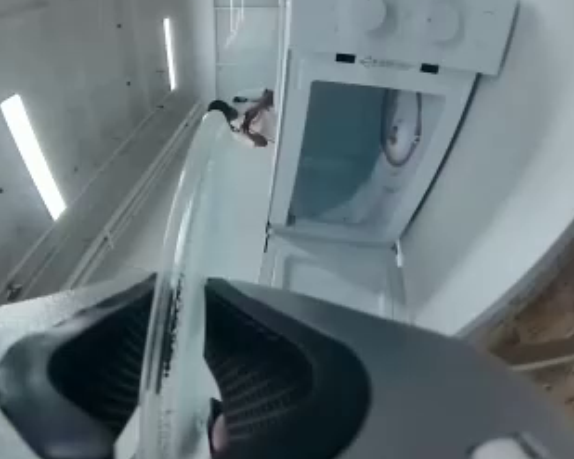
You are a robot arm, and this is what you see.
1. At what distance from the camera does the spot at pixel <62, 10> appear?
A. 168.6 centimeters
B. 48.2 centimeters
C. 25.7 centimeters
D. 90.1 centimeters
A
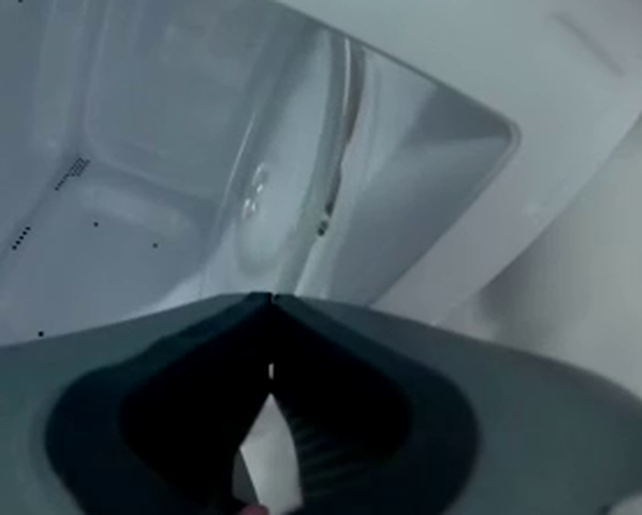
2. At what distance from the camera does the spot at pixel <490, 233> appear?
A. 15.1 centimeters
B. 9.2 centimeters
B
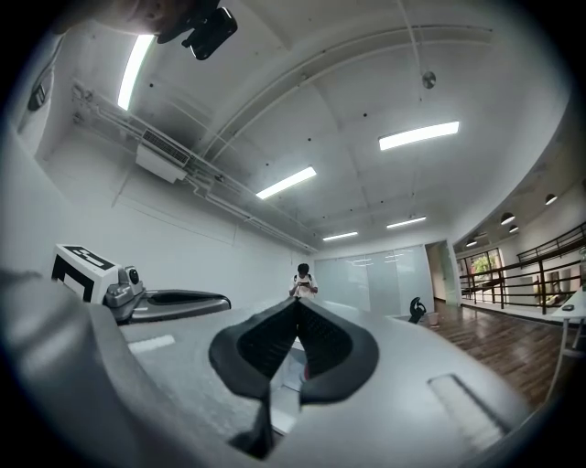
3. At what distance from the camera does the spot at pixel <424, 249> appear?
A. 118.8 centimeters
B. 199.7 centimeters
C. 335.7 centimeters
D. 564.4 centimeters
C
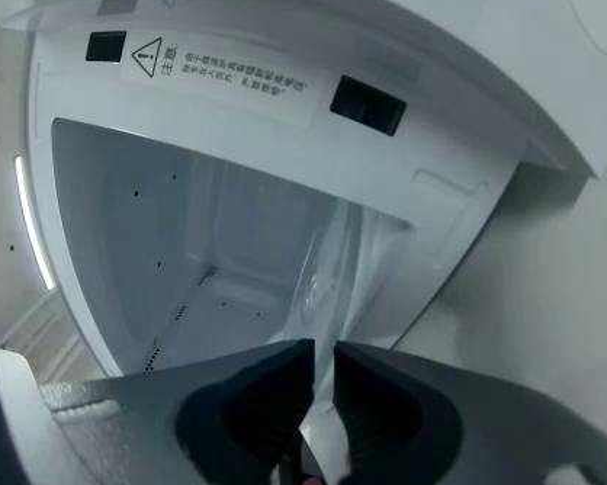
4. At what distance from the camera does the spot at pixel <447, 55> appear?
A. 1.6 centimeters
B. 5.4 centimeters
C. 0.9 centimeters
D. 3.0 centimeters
B
